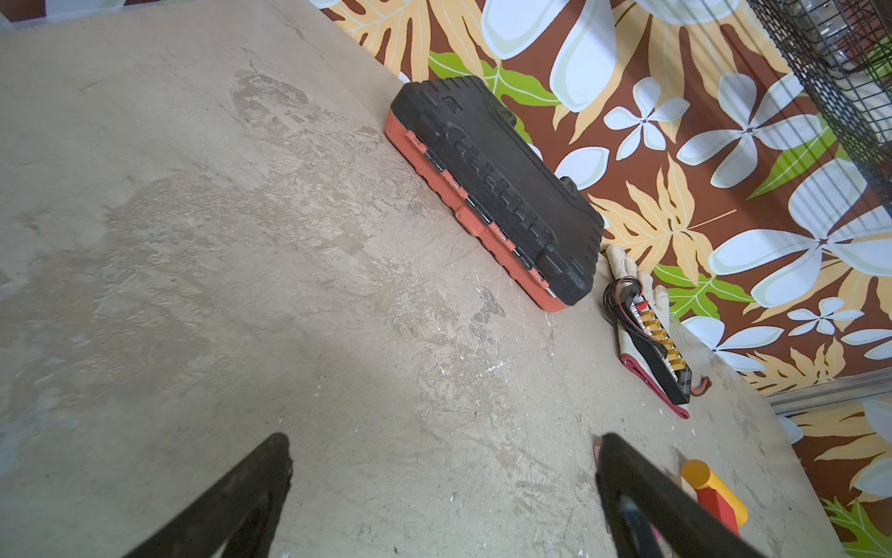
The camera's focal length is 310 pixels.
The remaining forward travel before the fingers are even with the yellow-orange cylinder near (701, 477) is 13.4 cm.
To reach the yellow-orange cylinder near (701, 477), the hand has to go right.
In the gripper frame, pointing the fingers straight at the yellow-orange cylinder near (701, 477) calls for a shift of 26.8 cm right and 23.0 cm down.
